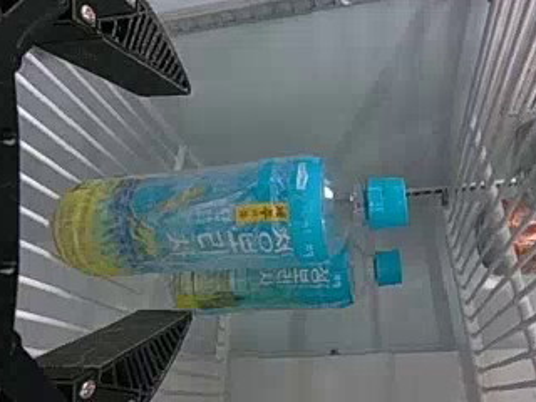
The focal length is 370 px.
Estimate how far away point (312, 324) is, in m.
0.450
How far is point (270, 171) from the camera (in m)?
0.205
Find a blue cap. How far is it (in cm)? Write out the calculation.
Position in the image: (386, 193)
Endpoints: (386, 178), (386, 226)
Size in pixels = 226 − 178 = 48 px
True size ≈ 2.9 cm
Distance from the camera = focal length × true size / size in pixels = 370 × 2.9 / 48 = 22.4 cm
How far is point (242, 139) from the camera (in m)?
0.375
